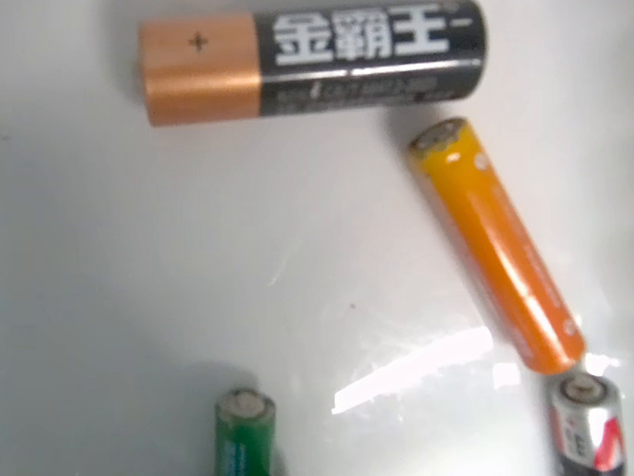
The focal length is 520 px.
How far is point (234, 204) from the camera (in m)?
0.08
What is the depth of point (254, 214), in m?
0.08
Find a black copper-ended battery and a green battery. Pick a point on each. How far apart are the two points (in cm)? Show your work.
Black copper-ended battery: at (224, 65), depth ≈ 6.8 cm
Green battery: at (245, 410), depth ≈ 8.5 cm
Gap in the image plane ≈ 4.8 cm
Depth gap = 8.5 - 6.8 = 1.7 cm
Distance = √(gap in the image plane² + depth gap²) = √(4.8² + 1.7²) = 5.1 cm
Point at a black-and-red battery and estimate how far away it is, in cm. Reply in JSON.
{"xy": [585, 396], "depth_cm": 9.0}
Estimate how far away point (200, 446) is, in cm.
8.8
